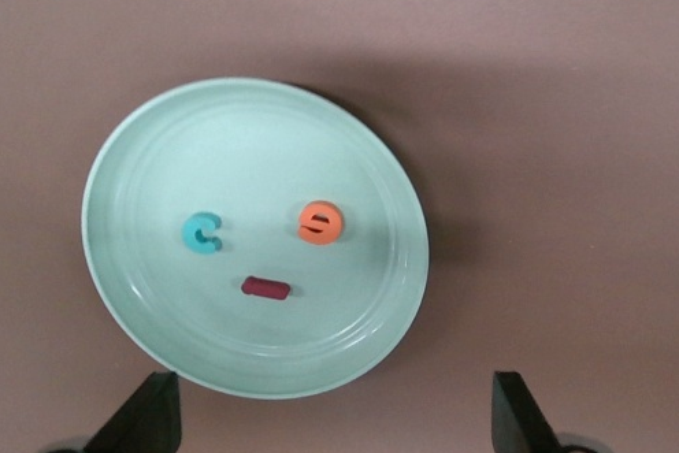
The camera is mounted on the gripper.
Q: Could a parallel gripper set to 15 cm close around the green plate?
A: No.
Q: How much distance separates the camera from the green plate?
A: Approximately 29.9 cm.
